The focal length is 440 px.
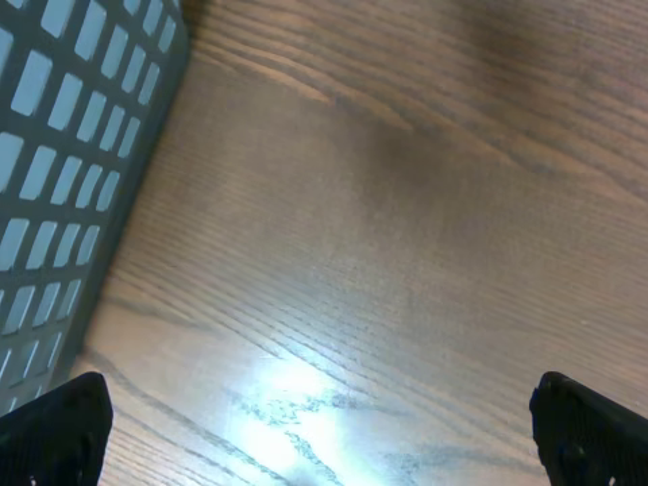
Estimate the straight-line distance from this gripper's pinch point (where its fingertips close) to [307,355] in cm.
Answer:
21.4

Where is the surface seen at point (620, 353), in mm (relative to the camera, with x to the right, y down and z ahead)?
(191, 71, 283)

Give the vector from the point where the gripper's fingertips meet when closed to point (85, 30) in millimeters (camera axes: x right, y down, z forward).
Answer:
(-107, -132, 103)

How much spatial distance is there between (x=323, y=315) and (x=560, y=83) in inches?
8.87

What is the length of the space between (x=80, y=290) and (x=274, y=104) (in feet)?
0.606

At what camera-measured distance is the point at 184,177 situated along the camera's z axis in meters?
0.322

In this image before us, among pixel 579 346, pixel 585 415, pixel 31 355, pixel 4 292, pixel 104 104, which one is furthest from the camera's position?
pixel 579 346

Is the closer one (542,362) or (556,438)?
(556,438)

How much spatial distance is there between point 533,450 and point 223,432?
0.687 ft

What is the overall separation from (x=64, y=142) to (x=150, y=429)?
0.696 feet

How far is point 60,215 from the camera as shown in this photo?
23.0cm

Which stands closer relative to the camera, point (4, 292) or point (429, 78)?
point (4, 292)

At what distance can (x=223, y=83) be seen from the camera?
1.060 ft

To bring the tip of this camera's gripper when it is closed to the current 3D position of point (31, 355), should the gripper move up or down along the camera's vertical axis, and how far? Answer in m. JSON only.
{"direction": "down", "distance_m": 0.032}

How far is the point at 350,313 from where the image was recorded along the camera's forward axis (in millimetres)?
303

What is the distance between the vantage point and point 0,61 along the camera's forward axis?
0.522 feet

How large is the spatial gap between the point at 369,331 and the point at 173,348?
0.142 metres

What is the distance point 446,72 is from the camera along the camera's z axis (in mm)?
305

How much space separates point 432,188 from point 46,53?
0.230 metres

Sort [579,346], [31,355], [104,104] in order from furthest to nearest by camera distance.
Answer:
[579,346], [31,355], [104,104]

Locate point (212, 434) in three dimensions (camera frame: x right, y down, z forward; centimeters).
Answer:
(-7.9, 13.6, 30.9)

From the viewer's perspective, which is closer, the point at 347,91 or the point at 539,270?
the point at 539,270

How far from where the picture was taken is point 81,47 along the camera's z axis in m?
0.199

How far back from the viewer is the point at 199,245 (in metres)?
0.318

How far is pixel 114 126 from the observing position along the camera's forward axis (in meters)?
0.250

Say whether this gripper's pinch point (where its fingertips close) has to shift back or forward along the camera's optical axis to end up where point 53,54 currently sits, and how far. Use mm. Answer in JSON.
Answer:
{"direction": "forward", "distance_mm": 89}

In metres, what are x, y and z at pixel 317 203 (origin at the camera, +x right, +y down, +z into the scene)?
(-0.004, -0.028, 0.310)
